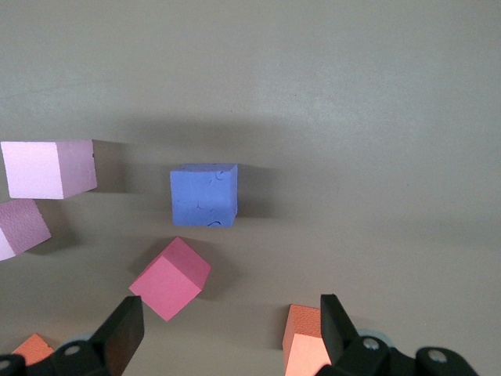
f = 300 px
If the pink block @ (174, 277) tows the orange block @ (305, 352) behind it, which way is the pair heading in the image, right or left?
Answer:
Left.
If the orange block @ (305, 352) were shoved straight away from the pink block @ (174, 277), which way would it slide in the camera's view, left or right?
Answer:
Right.
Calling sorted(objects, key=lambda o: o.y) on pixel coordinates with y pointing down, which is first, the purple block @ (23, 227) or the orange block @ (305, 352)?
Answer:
The purple block.
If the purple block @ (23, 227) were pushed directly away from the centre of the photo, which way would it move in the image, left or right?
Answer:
Left.
